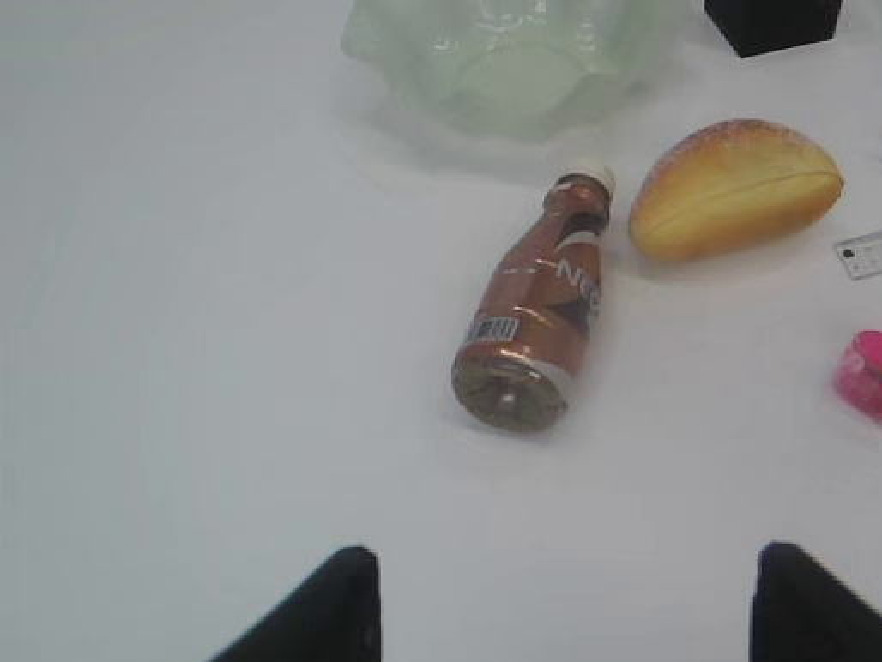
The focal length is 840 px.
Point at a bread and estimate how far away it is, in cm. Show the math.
Position in the image: (742, 184)
Edge pixels: (633, 210), (833, 160)
Span in the image = sqrt((833 - 633)^2 + (210 - 160)^2) = 206 px
True span: about 10.9 cm
Distance = focal length * true span / span in the image = 840 * 10.9 / 206 = 44.4 cm
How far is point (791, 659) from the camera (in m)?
0.101
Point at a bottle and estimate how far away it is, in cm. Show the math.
Position in the image: (520, 355)
Edge pixels: (493, 277), (597, 312)
Span in the image = sqrt((597 - 493)^2 + (312 - 277)^2) = 110 px
True span: about 5.3 cm
Distance = focal length * true span / span in the image = 840 * 5.3 / 110 = 40.5 cm
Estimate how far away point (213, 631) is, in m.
0.362
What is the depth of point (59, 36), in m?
0.660
